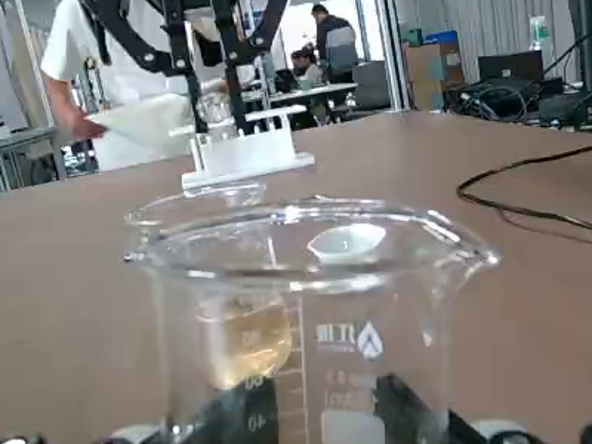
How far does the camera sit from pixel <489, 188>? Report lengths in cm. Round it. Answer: approx. 60cm
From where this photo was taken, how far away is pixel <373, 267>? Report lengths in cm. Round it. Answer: approx. 12cm
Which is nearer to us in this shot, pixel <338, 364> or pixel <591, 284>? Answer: pixel <338, 364>
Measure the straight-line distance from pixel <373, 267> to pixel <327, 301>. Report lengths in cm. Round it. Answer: approx. 1cm
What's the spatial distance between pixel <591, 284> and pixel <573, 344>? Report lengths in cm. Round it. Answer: approx. 7cm
